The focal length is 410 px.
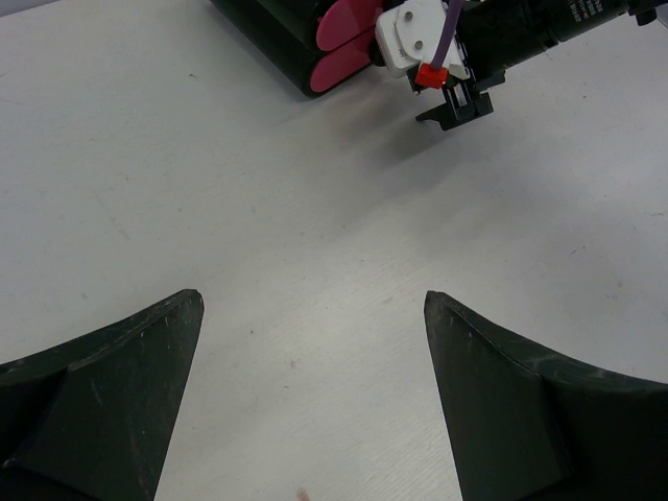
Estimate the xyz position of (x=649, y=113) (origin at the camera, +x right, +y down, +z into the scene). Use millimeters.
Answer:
(387, -169, 485)

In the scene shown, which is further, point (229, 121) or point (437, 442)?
point (229, 121)

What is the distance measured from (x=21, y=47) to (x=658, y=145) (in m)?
0.723

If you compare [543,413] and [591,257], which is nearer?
[543,413]

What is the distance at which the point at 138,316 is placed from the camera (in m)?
0.114

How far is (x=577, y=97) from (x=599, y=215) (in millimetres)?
158

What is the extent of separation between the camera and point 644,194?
443 mm

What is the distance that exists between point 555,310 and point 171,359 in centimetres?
37.4

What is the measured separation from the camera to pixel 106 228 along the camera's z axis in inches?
14.90

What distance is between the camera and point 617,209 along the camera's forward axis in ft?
1.421

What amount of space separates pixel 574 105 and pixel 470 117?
21.7cm

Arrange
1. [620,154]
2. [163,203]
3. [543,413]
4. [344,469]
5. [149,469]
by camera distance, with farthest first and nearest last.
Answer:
1. [620,154]
2. [163,203]
3. [344,469]
4. [149,469]
5. [543,413]

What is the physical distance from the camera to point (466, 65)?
1.101 feet

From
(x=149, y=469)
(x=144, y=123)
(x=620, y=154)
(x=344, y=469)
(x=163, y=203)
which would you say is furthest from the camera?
(x=620, y=154)

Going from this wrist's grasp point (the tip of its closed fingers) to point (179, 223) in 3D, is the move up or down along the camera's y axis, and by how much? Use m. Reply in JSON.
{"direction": "up", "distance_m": 0.046}

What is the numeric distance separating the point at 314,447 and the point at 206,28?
461mm

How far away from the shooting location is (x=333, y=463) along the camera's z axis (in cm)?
32.5

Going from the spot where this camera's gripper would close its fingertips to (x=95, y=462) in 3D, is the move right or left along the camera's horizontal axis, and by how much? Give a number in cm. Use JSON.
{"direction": "left", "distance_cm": 4.2}

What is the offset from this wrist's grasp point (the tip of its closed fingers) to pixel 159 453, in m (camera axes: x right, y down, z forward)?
(-0.042, 0.040, -0.034)

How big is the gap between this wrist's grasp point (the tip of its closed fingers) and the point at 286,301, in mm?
222

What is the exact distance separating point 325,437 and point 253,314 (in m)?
0.119

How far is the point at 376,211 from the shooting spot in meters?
0.408

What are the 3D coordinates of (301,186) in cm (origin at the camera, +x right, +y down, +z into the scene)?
(-2.5, -6.8, 41.1)

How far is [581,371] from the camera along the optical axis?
7.7 centimetres

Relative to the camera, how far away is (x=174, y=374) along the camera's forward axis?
4.95 inches

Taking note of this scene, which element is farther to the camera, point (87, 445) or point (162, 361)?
point (162, 361)

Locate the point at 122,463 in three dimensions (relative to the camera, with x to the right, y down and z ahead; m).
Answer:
(-0.048, 0.049, 0.095)
